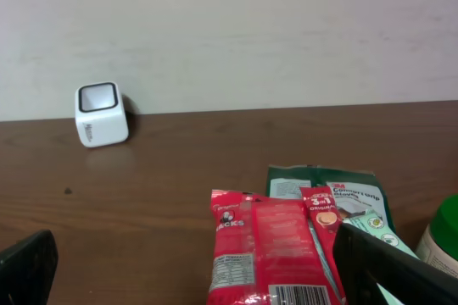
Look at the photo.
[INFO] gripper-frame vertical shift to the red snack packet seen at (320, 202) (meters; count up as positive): -0.091
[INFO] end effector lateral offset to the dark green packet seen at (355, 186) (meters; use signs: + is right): +0.204
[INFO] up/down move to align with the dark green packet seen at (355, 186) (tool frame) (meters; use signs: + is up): -0.109
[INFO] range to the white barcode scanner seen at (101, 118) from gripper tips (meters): 0.425
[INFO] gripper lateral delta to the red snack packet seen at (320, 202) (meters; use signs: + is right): +0.131
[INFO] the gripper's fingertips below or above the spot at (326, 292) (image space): above
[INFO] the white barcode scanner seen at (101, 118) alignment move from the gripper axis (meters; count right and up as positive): -0.157, -0.075
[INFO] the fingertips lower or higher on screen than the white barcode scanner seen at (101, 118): lower
